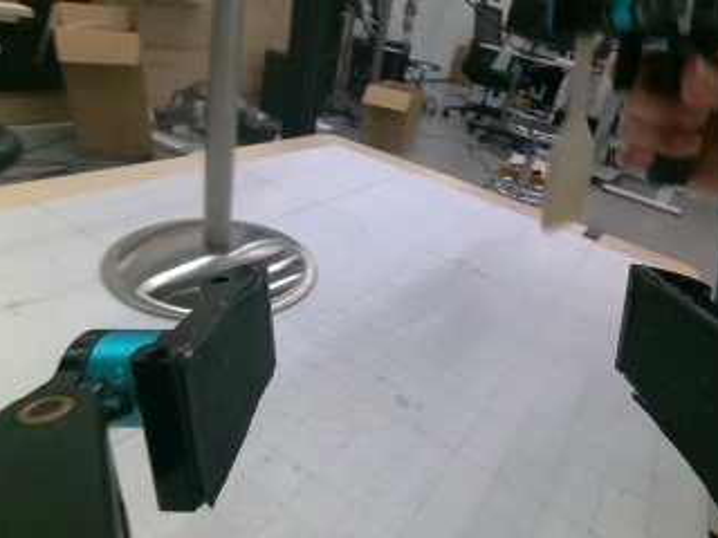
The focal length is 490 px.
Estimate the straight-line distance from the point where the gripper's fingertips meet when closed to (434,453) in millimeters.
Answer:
159

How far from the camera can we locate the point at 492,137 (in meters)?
3.609

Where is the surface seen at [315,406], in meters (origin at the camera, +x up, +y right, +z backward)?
(-0.073, -0.023, -0.261)

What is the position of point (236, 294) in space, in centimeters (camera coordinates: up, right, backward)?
(-0.4, -2.1, -8.5)

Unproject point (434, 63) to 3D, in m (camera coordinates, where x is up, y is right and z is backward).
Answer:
(1.784, 0.658, -4.165)

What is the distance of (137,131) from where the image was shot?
2073mm

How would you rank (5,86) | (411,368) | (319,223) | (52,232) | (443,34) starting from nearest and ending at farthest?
1. (411,368)
2. (52,232)
3. (319,223)
4. (5,86)
5. (443,34)

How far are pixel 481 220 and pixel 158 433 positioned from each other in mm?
503

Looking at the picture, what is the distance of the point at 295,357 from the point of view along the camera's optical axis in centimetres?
29.3

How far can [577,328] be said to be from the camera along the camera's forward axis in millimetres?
373

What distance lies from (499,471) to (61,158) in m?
2.275

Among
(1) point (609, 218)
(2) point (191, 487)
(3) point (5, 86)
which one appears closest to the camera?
(2) point (191, 487)

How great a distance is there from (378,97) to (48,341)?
279.9 centimetres

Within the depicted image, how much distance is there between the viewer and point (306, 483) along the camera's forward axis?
0.720 feet

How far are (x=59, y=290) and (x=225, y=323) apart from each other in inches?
11.40

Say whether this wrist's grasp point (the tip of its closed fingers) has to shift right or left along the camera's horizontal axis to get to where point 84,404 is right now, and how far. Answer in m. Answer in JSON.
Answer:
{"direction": "left", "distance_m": 0.053}

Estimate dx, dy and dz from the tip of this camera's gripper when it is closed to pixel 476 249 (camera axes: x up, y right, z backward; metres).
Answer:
(0.025, 0.096, -0.357)

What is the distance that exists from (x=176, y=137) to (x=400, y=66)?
6.600 feet

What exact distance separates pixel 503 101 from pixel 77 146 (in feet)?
9.845

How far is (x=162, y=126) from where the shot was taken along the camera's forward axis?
246.0cm

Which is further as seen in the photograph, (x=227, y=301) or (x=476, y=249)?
(x=476, y=249)

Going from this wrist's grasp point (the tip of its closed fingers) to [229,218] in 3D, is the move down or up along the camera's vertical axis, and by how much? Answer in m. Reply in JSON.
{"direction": "up", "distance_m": 0.042}

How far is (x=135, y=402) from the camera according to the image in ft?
0.242

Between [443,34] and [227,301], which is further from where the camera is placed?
[443,34]

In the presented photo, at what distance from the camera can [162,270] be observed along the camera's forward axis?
1.109 feet

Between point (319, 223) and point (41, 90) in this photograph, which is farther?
point (41, 90)

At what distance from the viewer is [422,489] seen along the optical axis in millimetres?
224
